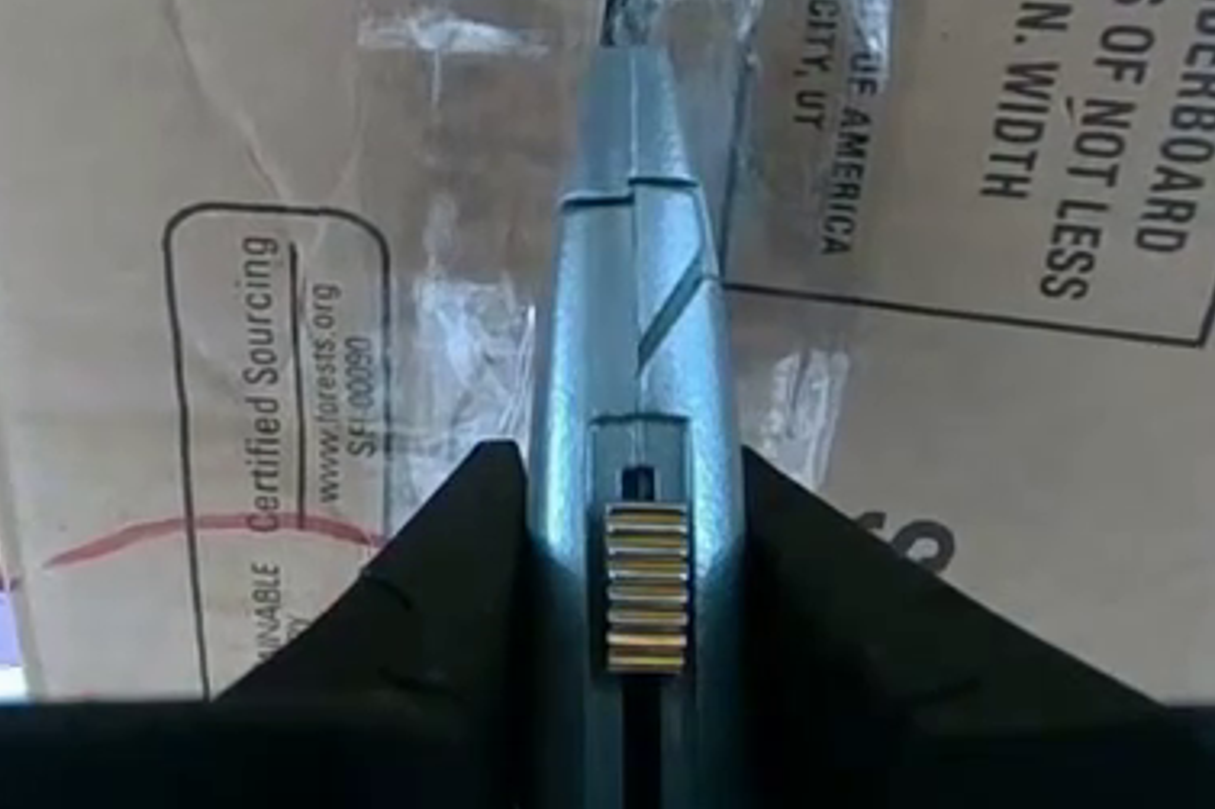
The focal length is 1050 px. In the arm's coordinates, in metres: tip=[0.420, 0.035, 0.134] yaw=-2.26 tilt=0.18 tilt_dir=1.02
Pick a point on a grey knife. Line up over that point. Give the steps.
Grey knife: at (630, 317)
Spot straight below the gripper: (623, 491)
Error right in the picture: about 0.000 m
Error up in the picture: about 0.026 m
Picture right, in the arm's axes = (cos(yaw), sin(yaw)) = (cos(-2.26), sin(-2.26)) = (-0.636, -0.772)
Picture up, in the arm's axes = (-sin(yaw), cos(yaw)) = (0.772, -0.636)
Move = error right * picture right + error up * picture up = 0.000 * (-0.636, -0.772) + 0.026 * (0.772, -0.636) = (0.020, -0.017) m
Goal = tip + move = (0.420, 0.035) + (0.020, -0.017) = (0.440, 0.018) m
Length of the move = sqrt(0.020^2 + (-0.017)^2) = 0.026 m
Lined up already (within 0.02 m)? 0.026 >= 0.02, so no
